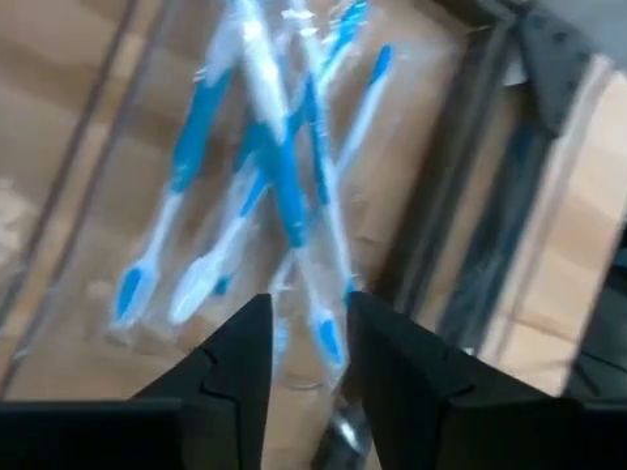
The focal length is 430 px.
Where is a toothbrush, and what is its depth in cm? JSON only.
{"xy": [141, 276], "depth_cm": 18.2}
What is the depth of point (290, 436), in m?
0.242
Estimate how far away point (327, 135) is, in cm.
22.3
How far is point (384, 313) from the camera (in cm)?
8.9
